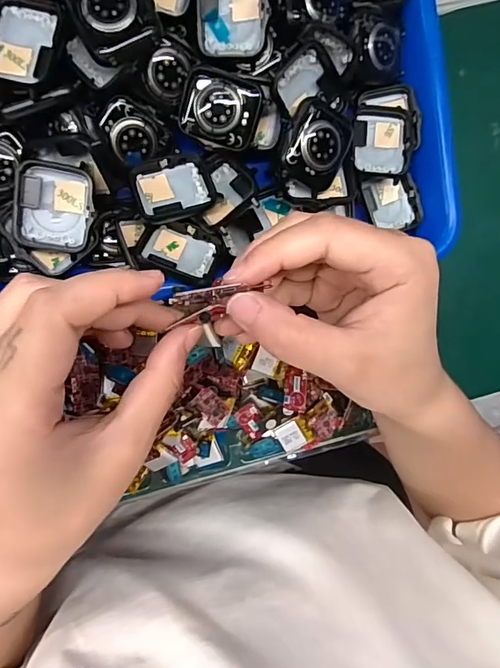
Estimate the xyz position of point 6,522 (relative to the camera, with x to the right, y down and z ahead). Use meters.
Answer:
(-0.084, 0.065, 0.158)

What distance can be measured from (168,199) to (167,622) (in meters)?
0.210

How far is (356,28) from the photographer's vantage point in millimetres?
259

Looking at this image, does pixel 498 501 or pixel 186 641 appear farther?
pixel 498 501

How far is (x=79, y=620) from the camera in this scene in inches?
9.07

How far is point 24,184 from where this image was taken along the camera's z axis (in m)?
0.229

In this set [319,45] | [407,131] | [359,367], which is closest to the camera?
[359,367]

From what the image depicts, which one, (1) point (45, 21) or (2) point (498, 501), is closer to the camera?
(1) point (45, 21)

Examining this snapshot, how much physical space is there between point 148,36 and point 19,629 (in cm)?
30.8

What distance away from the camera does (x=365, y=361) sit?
18.5 cm

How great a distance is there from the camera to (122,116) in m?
0.236

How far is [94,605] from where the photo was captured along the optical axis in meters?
0.238

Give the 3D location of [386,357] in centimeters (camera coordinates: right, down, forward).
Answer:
(5.6, 1.0, 19.0)

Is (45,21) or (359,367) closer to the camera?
(359,367)

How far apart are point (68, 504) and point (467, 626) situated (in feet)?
0.604

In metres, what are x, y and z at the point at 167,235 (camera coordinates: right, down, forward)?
(-0.045, -0.054, 0.252)

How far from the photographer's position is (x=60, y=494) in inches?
6.21

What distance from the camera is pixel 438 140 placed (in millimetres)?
285

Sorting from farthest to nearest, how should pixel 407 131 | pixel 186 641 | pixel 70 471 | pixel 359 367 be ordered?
pixel 407 131, pixel 186 641, pixel 359 367, pixel 70 471

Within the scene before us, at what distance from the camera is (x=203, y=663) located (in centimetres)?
19.6

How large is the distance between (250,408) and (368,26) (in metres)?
0.229

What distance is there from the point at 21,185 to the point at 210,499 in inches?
9.23

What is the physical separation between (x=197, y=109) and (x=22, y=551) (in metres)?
0.218
